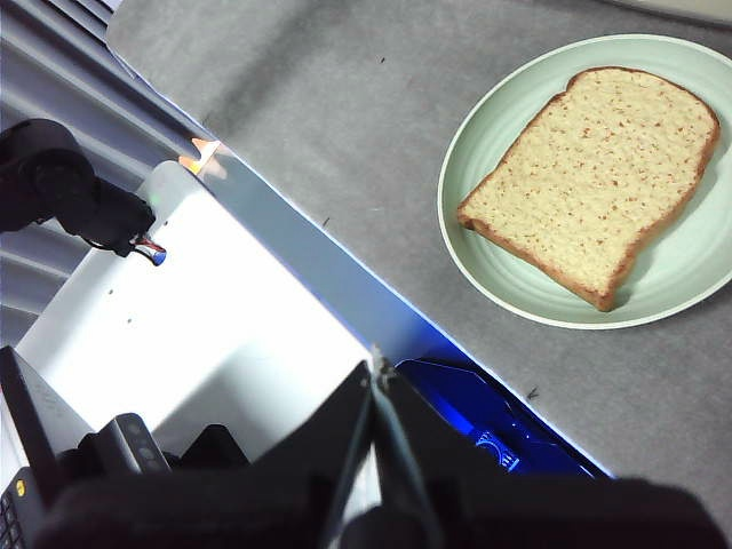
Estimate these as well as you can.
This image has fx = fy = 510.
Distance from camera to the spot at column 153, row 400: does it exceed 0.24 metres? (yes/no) Yes
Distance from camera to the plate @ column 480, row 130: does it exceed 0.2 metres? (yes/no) Yes
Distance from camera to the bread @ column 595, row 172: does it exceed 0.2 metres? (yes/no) Yes
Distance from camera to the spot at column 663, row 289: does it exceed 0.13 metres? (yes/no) Yes
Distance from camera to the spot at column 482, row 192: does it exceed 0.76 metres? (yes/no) No
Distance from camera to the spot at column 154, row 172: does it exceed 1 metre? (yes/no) No
